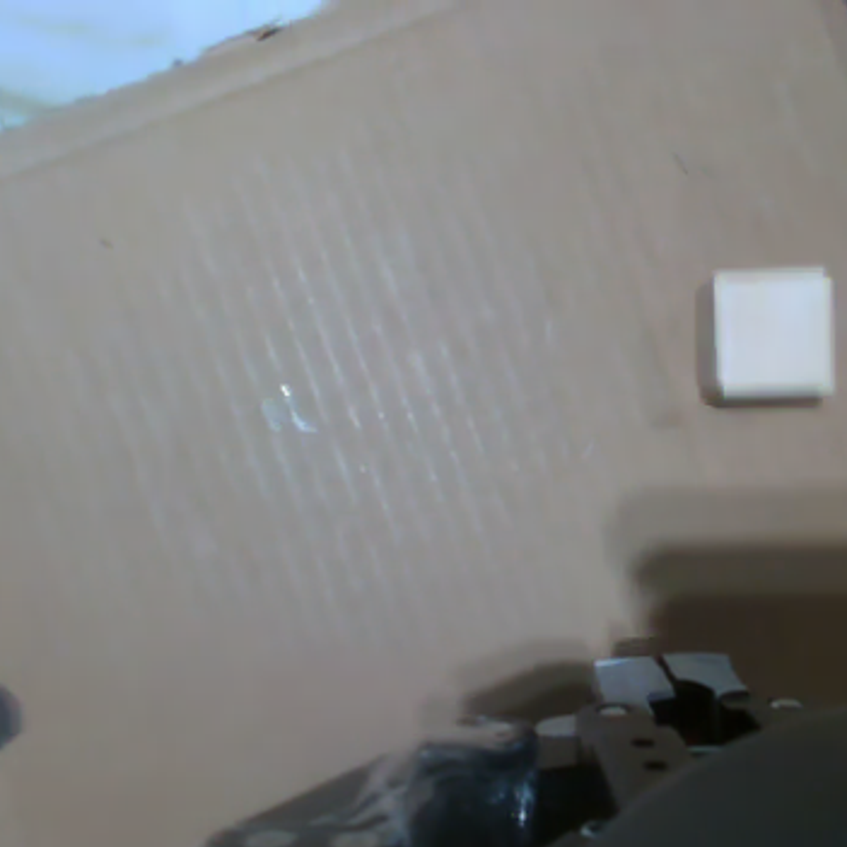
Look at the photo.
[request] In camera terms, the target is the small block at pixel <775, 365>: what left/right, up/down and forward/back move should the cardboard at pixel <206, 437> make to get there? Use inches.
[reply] right 6.1 inches, up 0.7 inches, back 1.3 inches
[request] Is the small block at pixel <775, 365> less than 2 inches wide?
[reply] yes
